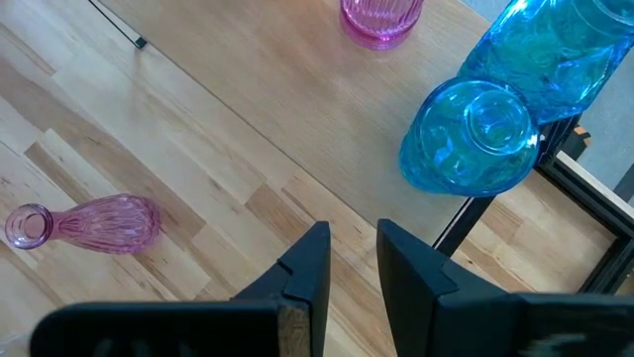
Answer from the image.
tool tip to the ribbed pink vase at (377, 20), distance please Answer: The fingertips are 19.0 cm from the ribbed pink vase at (377, 20).
In order to align with the small blue vase at (470, 148), should the arm translate left or right? Answer: Looks like right.
How much distance separates the camera from the small blue vase at (470, 148)? Answer: About 16.3 cm.
